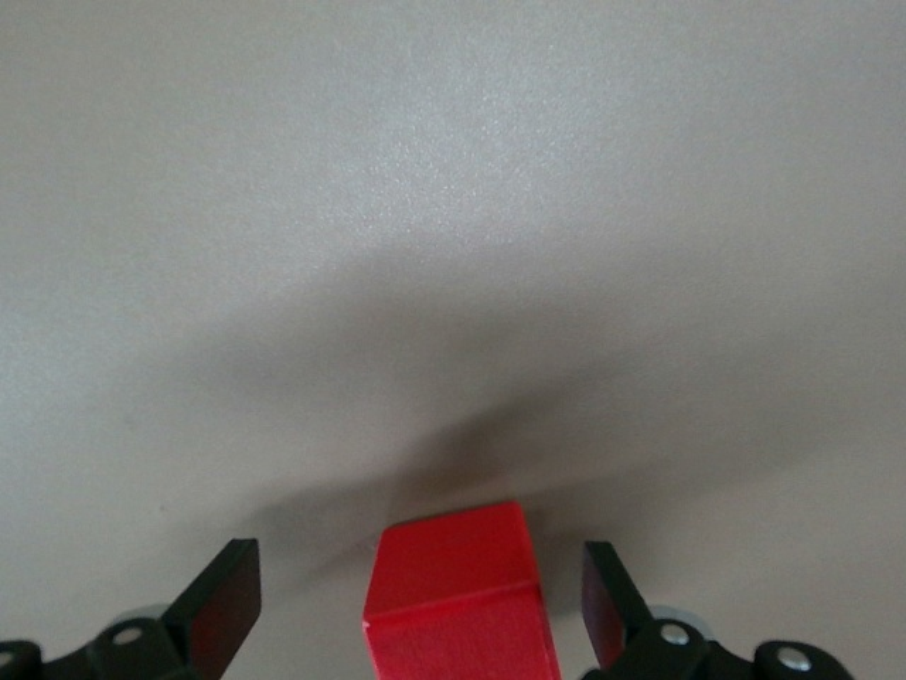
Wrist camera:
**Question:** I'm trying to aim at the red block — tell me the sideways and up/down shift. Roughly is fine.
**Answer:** 1 cm right, 1 cm down

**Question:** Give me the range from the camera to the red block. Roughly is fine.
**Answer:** Approximately 15 cm

